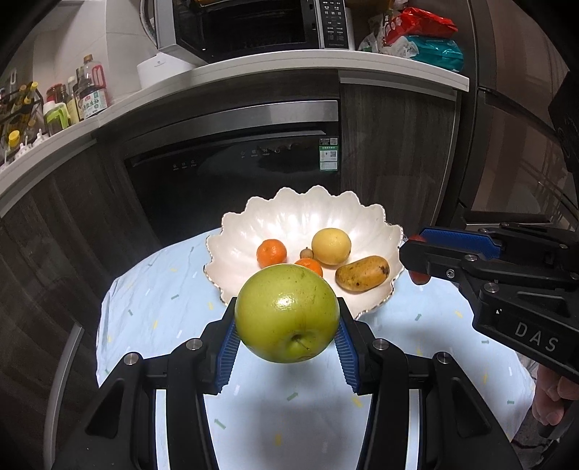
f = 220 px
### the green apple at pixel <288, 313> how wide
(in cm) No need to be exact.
About 5 cm

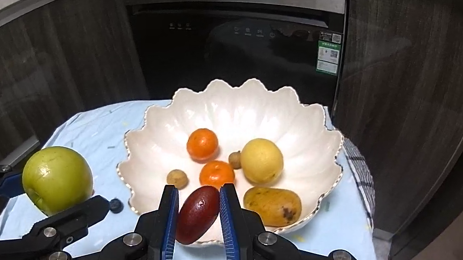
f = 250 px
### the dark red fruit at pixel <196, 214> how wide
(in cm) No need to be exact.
About 2 cm

